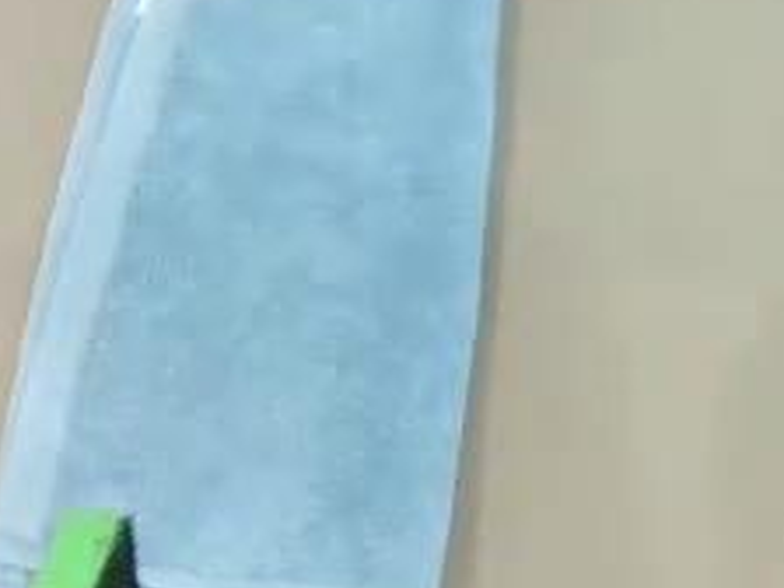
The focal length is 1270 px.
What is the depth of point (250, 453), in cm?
46.7
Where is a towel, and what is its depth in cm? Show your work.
Location: (246, 362)
Edges: (51, 232), (478, 290)
Apparent size = sqrt((478 - 51)^2 + (290 - 232)^2) = 431 px
Real size: about 17.9 cm
Distance = focal length * real size / apparent size = 1270 * 17.9 / 431 = 52.7 cm
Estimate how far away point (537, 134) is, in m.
0.56
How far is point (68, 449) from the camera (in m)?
0.46
